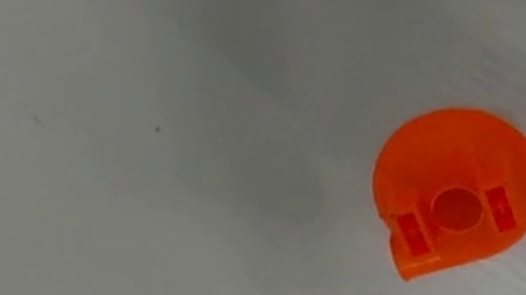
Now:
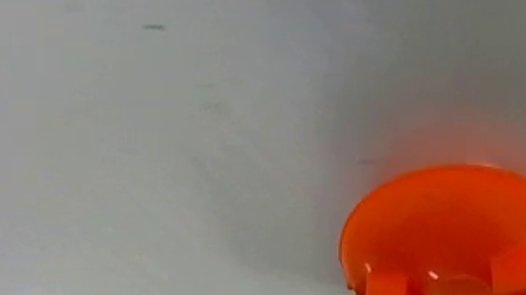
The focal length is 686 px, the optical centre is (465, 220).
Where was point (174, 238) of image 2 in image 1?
[51, 237]
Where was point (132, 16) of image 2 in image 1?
out of view
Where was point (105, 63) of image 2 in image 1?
out of view
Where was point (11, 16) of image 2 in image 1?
out of view
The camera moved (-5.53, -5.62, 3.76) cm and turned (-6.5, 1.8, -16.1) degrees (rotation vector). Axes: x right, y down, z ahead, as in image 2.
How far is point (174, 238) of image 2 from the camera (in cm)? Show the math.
Match in image 1: (51, 237)
Lens distortion: too large to triangulate
Depth ≈ 15.6 cm
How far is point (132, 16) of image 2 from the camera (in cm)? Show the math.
Match in image 1: out of view, so can't triangulate
Depth ≈ 12.6 cm
